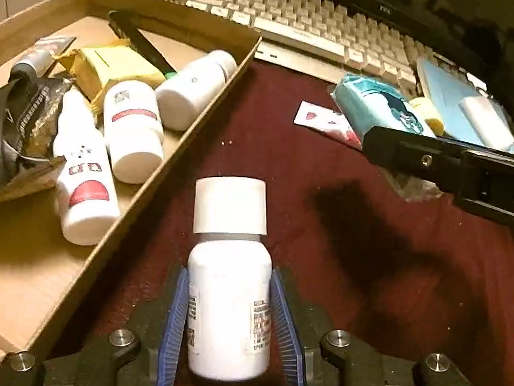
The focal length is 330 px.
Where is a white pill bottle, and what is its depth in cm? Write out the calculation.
Location: (230, 260)
Endpoints: (189, 278), (269, 279)
Apparent span = √((269 - 189)² + (279 - 278)²) = 80 px
Real span ≈ 2.8 cm
Depth = focal length × real span / apparent span = 330 × 2.8 / 80 = 11.5 cm
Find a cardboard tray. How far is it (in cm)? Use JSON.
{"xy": [8, 280], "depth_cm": 13.1}
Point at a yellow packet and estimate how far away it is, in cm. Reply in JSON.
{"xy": [95, 68], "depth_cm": 19.1}
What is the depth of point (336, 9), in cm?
36.9
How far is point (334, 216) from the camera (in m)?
0.209
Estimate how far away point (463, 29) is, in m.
0.344
